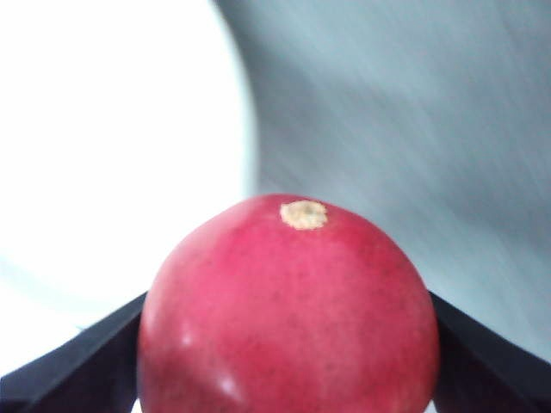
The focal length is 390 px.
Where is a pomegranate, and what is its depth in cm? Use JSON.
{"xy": [286, 307], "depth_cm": 7.9}
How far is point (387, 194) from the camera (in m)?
0.179
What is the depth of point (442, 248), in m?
0.177
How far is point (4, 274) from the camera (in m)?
0.222
